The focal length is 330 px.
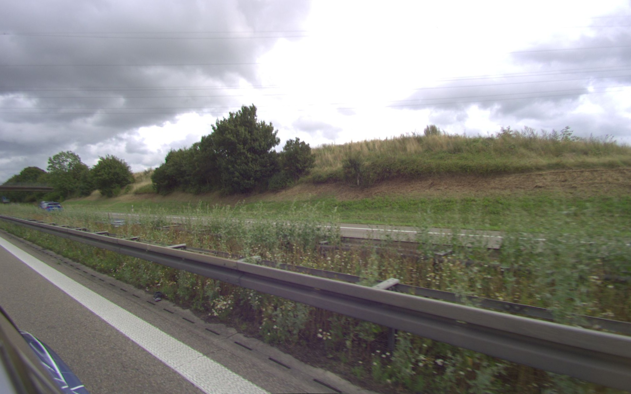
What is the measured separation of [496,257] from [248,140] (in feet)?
100

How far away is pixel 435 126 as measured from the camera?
3162 centimetres

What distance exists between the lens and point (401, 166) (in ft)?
76.1

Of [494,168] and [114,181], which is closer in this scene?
[494,168]

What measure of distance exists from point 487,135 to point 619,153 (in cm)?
888

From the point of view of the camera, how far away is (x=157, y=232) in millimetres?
9594

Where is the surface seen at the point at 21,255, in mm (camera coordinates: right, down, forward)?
(-8135, 1642, 9224)

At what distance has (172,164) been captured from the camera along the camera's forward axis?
42.6m

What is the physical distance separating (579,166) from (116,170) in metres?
67.0

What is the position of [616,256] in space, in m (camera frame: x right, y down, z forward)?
(2.84, 0.55, 3.04)

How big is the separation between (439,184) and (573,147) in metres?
7.97

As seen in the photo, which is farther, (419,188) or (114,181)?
(114,181)

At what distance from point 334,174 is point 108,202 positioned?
50642mm

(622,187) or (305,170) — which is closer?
(622,187)

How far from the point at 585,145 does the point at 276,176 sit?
23536 mm

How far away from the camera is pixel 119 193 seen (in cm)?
6117

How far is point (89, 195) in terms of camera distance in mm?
76275

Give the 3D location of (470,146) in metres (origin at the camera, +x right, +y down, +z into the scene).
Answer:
(12.14, -3.62, 24.88)

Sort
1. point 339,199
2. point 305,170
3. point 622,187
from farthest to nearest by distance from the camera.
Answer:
point 305,170
point 339,199
point 622,187

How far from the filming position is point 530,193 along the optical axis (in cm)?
1686

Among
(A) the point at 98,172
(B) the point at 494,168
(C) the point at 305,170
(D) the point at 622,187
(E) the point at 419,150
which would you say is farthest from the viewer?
(A) the point at 98,172

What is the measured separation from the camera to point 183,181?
140 ft

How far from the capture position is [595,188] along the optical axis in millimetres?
15294
